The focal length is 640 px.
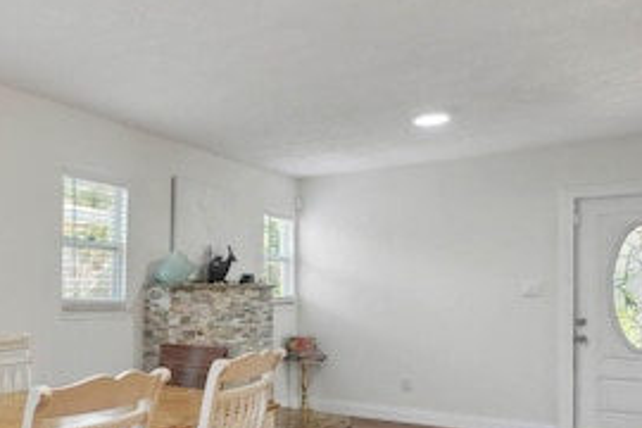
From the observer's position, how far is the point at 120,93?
11.9 ft

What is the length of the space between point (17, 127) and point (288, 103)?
1.63m

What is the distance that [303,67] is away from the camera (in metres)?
3.43

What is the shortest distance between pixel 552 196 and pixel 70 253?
387 cm

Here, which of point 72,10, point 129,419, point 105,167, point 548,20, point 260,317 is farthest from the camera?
point 260,317

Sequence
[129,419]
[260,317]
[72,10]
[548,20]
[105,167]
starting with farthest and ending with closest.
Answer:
[260,317]
[105,167]
[548,20]
[72,10]
[129,419]

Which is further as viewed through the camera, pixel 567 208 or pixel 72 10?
pixel 567 208

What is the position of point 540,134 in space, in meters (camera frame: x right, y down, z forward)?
(1.50, -0.54, 5.22)

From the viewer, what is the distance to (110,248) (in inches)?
160

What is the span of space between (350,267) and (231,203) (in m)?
1.50

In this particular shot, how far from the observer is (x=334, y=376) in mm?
6272

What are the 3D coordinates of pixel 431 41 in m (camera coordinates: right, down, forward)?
(0.45, -0.76, 3.20)

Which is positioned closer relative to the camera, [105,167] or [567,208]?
[105,167]

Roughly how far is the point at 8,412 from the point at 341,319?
14.7 ft

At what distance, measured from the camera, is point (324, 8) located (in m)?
2.75

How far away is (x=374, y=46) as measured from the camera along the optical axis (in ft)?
10.5

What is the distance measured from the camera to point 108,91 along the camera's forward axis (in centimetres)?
356

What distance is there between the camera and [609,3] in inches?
116

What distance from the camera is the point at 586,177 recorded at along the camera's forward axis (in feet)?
18.5

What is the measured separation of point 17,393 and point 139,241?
1.92 meters

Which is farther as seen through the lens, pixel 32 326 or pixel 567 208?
pixel 567 208

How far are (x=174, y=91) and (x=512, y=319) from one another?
3.53 meters

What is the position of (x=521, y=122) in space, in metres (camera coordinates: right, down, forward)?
(1.26, -0.58, 4.81)
